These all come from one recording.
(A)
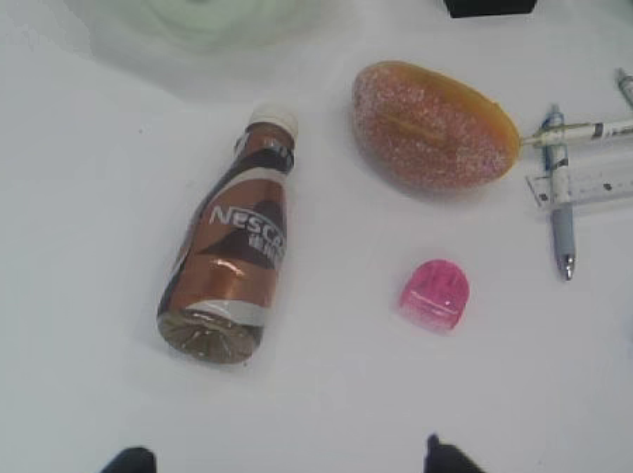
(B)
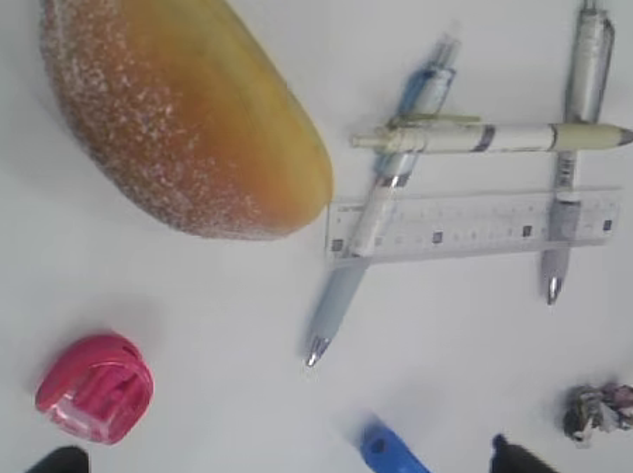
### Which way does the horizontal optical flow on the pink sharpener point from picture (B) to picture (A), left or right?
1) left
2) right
2

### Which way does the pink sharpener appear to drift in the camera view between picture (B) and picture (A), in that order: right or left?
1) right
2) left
1

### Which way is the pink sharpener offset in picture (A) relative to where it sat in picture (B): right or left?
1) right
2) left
1

